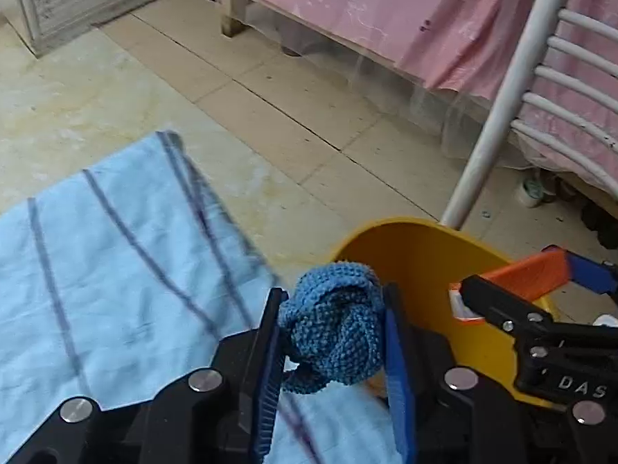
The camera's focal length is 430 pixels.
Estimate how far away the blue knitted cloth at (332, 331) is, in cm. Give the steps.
Actual size ≈ 3.0 cm
Edges: (327, 264), (336, 381)
Size in pixels = √((336 − 327)² + (381 − 264)²) = 117 px
Distance from the camera = focal length × actual size ÷ size in pixels = 430 × 3.0 ÷ 117 = 11.0 cm
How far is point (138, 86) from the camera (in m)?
1.40
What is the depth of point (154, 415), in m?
0.06
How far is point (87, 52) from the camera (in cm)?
150.3
